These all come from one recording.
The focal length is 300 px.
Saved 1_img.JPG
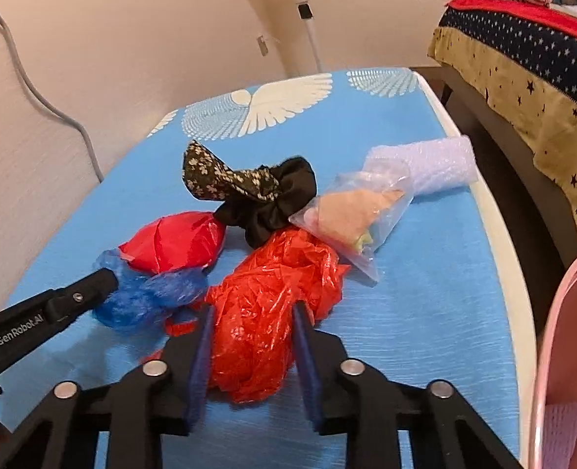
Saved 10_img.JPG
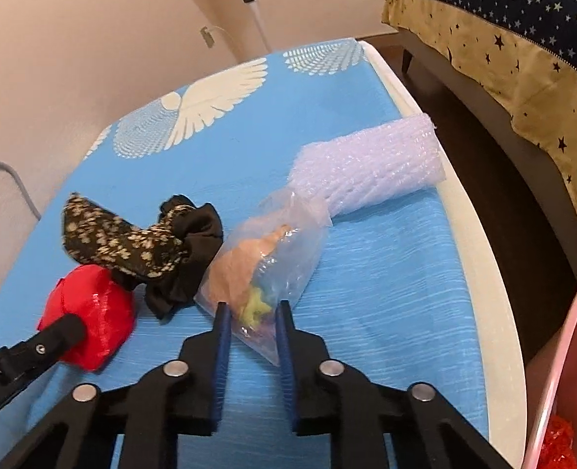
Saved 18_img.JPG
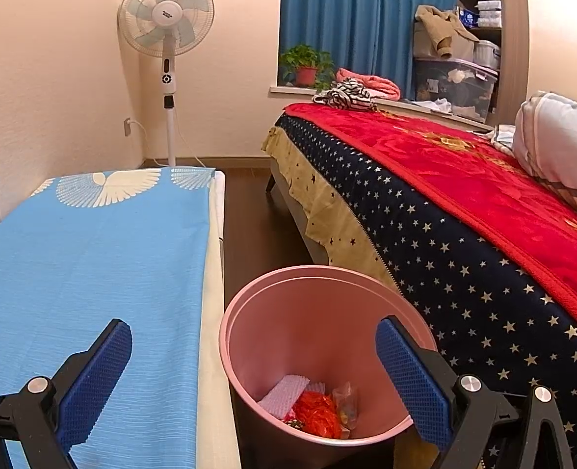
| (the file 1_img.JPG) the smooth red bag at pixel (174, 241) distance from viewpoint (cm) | 19.7 |
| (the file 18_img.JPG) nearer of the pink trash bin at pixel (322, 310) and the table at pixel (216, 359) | table |
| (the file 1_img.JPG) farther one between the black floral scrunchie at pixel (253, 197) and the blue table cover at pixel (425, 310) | black floral scrunchie |
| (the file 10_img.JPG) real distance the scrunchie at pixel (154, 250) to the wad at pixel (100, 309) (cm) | 5.8 |
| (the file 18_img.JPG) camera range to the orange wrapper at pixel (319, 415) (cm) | 39.3 |
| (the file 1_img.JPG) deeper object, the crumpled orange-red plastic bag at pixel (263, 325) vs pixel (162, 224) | pixel (162, 224) |
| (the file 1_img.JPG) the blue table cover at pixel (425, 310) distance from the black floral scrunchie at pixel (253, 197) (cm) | 12.0 |
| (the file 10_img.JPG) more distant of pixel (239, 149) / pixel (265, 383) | pixel (239, 149) |
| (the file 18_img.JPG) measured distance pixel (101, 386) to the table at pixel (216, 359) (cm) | 19.6 |
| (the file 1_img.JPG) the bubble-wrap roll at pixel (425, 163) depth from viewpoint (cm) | 20.4 |
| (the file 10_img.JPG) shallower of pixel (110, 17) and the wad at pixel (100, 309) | wad at pixel (100, 309) |
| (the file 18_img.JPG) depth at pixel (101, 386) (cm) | 7.3 |
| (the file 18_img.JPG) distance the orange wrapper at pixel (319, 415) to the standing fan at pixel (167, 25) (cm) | 143.7 |
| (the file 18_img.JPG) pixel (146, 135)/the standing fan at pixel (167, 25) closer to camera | standing fan at pixel (167, 25) |
